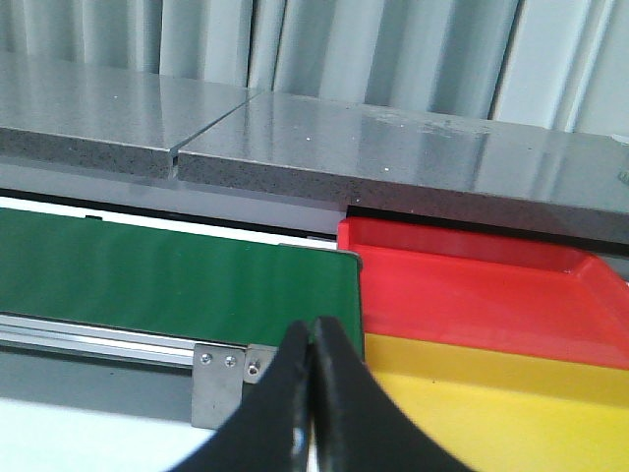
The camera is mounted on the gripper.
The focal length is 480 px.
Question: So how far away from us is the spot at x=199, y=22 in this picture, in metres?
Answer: 1.185 m

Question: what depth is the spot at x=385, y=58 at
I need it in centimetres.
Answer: 119.3 cm

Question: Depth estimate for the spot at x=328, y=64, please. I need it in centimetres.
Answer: 121.3 cm

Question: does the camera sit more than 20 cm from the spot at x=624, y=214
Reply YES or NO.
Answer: YES

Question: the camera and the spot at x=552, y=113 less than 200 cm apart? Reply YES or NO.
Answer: YES

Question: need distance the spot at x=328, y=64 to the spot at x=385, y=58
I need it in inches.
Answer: 5.5 in

